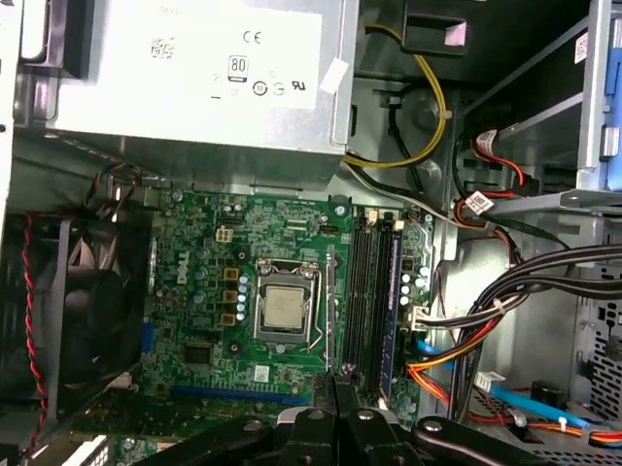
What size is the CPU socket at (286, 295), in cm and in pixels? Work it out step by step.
Physical span: about 6.6 cm
Opposite edges: (283, 342), (289, 260)
Span in pixels = sqrt((289 - 283)^2 + (342 - 260)^2) = 82 px
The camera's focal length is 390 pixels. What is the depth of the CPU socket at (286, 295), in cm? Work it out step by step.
Distance = focal length * physical span / span in pixels = 390 * 6.6 / 82 = 31.4 cm
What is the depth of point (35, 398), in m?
0.170
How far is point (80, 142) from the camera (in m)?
0.188
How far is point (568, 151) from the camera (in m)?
0.271
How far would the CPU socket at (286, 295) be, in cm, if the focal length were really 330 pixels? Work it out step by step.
Distance = focal length * physical span / span in pixels = 330 * 6.6 / 82 = 26.6 cm
